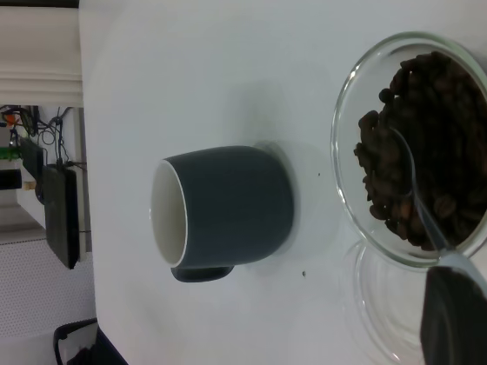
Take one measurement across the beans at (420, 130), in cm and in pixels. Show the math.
Actual size ≈ 7.4 cm
Endpoints: (401, 63), (453, 244)
Size in pixels = √((453 - 401)² + (244 - 63)²) = 188 px
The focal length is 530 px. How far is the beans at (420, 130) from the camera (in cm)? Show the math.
Distance = focal length · actual size / size in pixels = 530 · 7.4 / 188 = 20.9 cm
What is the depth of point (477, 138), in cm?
19.3
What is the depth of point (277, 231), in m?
0.396
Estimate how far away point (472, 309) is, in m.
0.102
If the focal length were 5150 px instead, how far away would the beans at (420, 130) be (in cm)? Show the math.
Distance = focal length · actual size / size in pixels = 5150 · 7.4 / 188 = 202.7 cm
